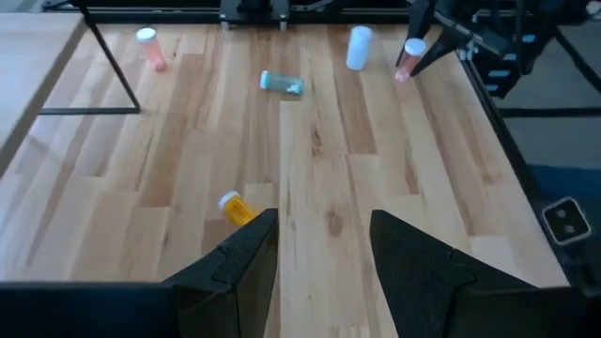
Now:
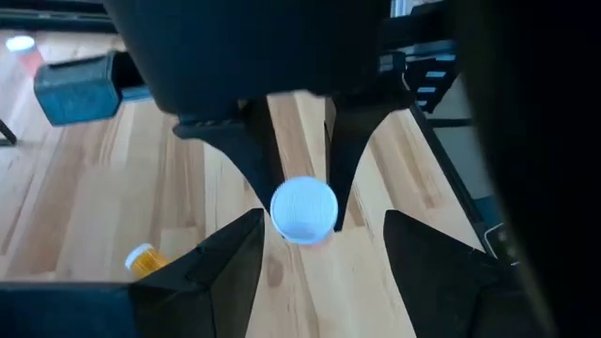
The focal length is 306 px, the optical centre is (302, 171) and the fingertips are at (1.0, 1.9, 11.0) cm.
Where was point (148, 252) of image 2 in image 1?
[236, 198]
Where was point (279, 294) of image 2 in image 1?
[338, 242]
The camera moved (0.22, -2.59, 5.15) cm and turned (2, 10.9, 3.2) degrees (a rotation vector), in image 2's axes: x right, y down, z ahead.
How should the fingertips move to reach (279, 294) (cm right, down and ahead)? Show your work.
In image 1: (338, 242)
Lens distortion: small
With the camera's turn undone = (338, 242) rotated by (-2, -10.9, -3.2) degrees = (284, 252)
Parallax in y = 252 - 294 = -42 px
Pixels from centre = 252 - 171 = 81 px
Depth = (focal length * move down - pixels from centre * move ahead) / parallax = (306 * (-2.59) - 81 * 5.15) / (-42) = (-792.54 - 417.15) / (-42) = -1209.69 / (-42) = 28.8 cm
Right of the camera = (x - centre x) * depth / focal length = (279 - 302) * 28.8 / 306 = -2.2 cm
Down from the camera = (y - centre y) * depth / focal length = (294 - 171) * 28.8 / 306 = 11.6 cm
Offset = (right, down, depth) - fingertips = (-2.2, 11.6, 28.8) - (1.0, 1.9, 11.0) = (-3.2, 9.7, 17.8) cm
Would the fingertips close on that exact spot? no
